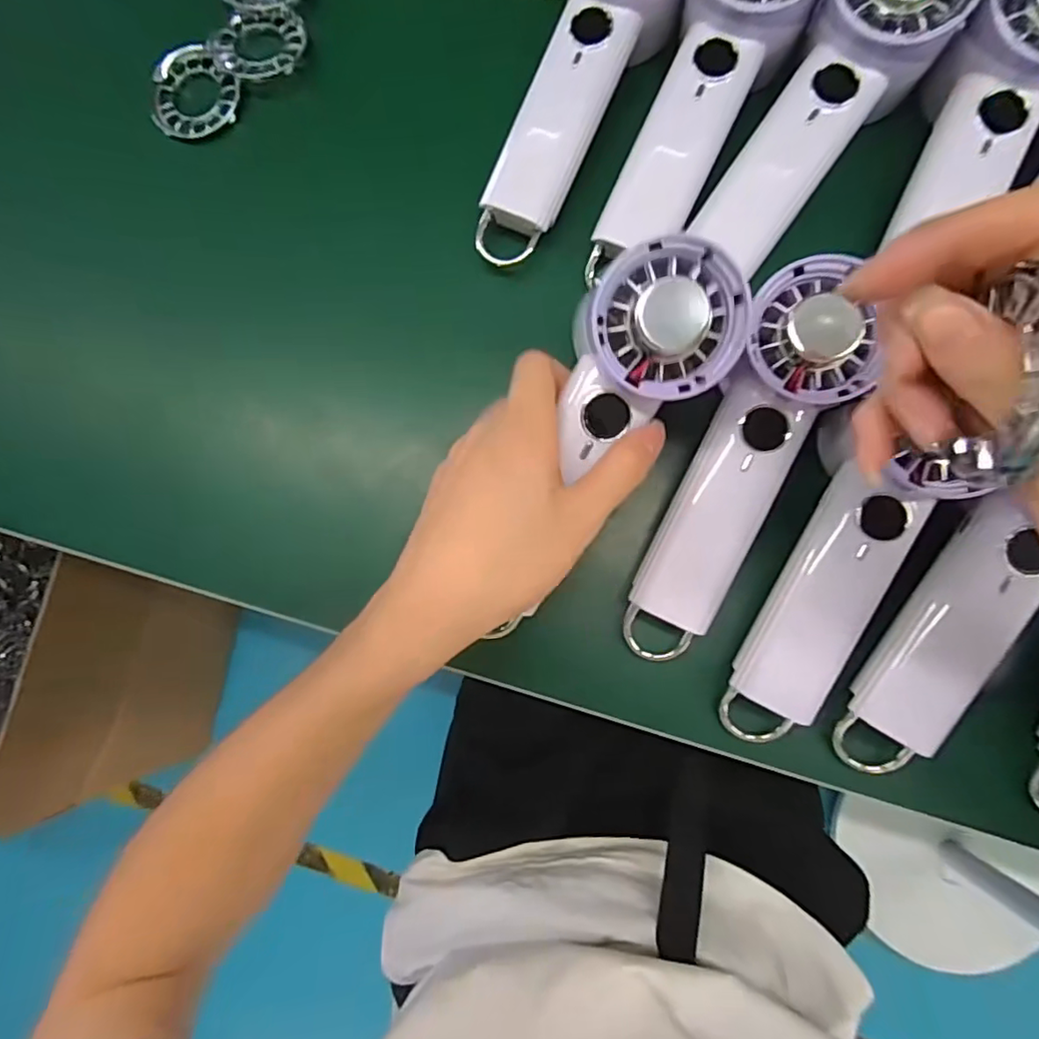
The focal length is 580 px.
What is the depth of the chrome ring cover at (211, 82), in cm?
35.7
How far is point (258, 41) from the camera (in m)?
0.351
